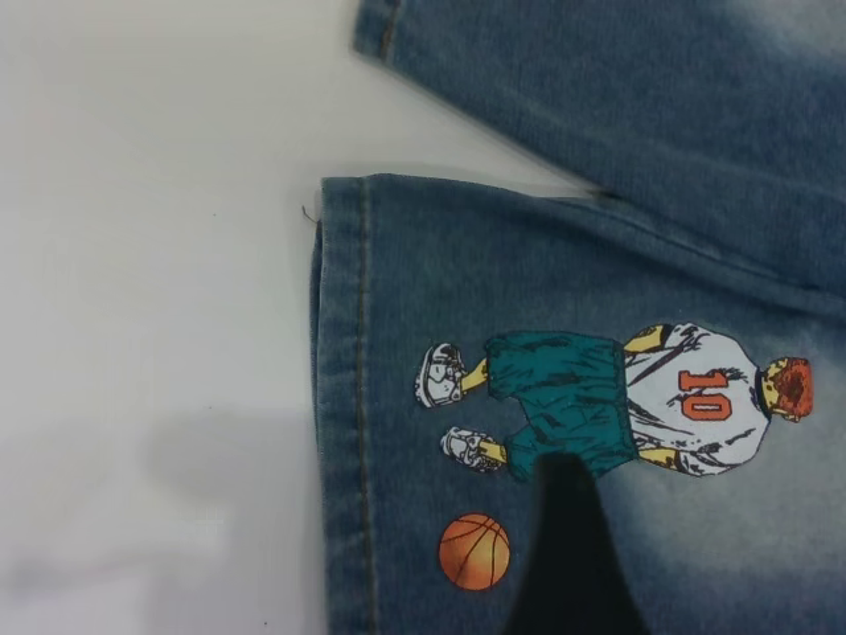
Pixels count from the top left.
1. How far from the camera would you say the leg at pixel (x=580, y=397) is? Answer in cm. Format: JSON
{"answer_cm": 32.3}
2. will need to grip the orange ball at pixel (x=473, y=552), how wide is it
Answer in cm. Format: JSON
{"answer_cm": 2.7}
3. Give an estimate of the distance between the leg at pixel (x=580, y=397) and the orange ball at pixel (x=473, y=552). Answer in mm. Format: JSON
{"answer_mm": 74}
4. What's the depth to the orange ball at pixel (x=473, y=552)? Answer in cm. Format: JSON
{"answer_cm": 30.0}
